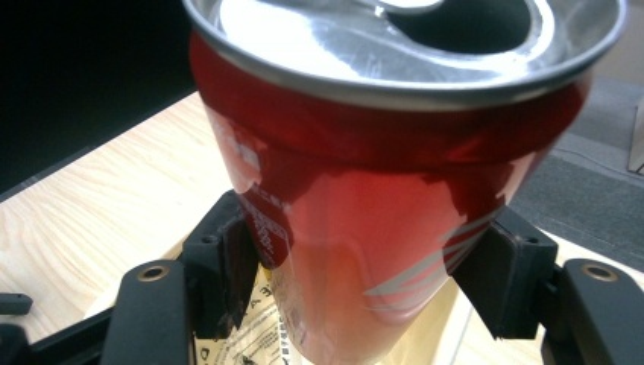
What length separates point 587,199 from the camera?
1.207 meters

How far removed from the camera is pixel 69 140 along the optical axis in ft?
3.149

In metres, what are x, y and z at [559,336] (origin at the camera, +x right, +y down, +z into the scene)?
(0.048, 0.031, 0.066)

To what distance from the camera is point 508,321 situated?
7.4 cm

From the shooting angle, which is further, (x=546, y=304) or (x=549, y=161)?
(x=549, y=161)

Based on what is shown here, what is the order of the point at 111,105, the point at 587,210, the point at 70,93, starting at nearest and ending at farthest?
the point at 70,93
the point at 111,105
the point at 587,210

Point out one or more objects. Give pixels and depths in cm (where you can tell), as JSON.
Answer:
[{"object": "red drink can", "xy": [365, 198]}, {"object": "cream tub", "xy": [447, 335], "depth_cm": 15.1}]

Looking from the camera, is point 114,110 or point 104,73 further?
point 114,110

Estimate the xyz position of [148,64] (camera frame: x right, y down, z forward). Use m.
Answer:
(-0.562, -0.381, 1.064)

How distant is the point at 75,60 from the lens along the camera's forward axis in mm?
886

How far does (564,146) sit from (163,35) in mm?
1617

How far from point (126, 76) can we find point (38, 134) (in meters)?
0.289

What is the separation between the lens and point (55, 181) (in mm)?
430

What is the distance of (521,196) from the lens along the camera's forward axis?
1.224m

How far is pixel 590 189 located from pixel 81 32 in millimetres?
1748

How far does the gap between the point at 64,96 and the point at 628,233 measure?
180.4 centimetres

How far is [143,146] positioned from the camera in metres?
0.473

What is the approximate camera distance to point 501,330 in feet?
0.246
